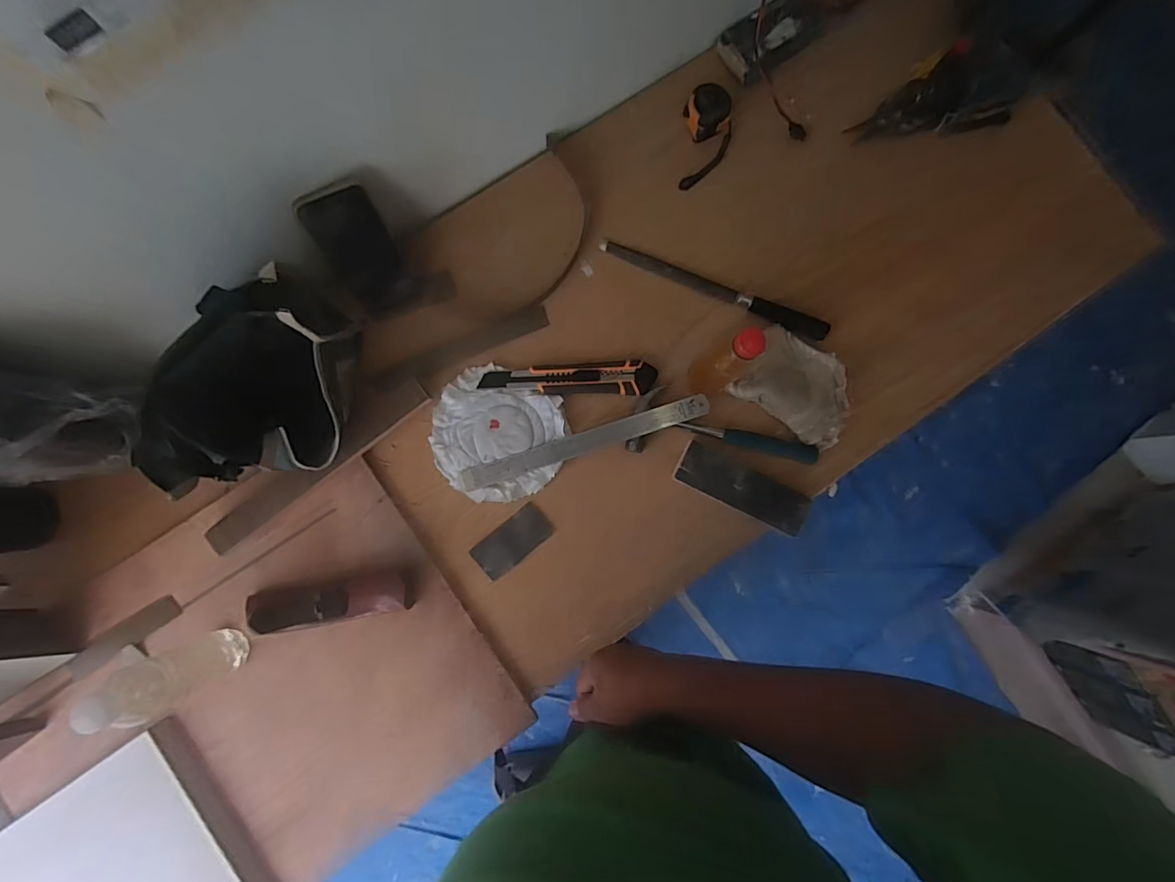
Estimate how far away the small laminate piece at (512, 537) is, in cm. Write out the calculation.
Opposite edges: (479, 568), (545, 514)
Actual size ≈ 11.0 cm
Size in the image = √((545 − 479)² + (568 − 514)²) = 85 px
Focal length ≈ 510 px
Distance = focal length × actual size ÷ size in the image = 510 × 11.0 ÷ 85 = 66.0 cm
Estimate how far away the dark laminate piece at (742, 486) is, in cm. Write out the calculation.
Opposite edges: (681, 456), (805, 521)
Actual size ≈ 18.1 cm
Size in the image = √((805 − 681)² + (521 − 456)²) = 140 px
Distance = focal length × actual size ÷ size in the image = 510 × 18.1 ÷ 140 = 65.9 cm
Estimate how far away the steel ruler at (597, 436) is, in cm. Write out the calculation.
Opposite edges: (456, 484), (709, 401)
Actual size ≈ 34.6 cm
Size in the image = √((709 − 456)² + (484 − 401)²) = 266 px
Distance = focal length × actual size ÷ size in the image = 510 × 34.6 ÷ 266 = 66.3 cm
